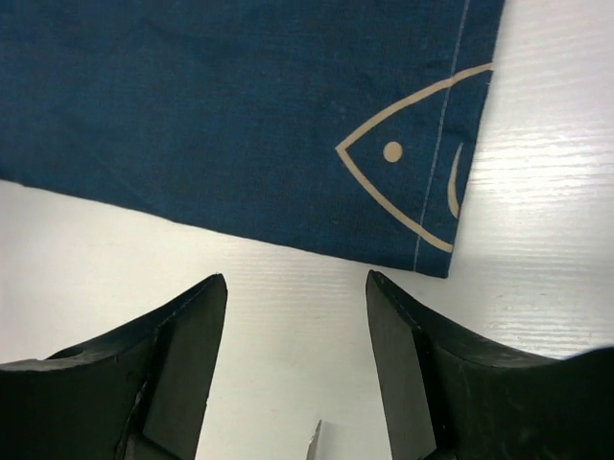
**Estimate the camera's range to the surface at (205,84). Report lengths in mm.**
The surface at (205,84) sits about 253 mm away.

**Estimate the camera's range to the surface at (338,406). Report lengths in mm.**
The surface at (338,406) sits about 235 mm away.

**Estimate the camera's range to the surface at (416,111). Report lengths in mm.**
The surface at (416,111) sits about 205 mm away.

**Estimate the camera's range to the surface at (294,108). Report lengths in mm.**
The surface at (294,108) sits about 231 mm away.

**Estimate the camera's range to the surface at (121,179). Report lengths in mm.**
The surface at (121,179) sits about 284 mm away.

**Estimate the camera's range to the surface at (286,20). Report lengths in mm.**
The surface at (286,20) sits about 230 mm away.

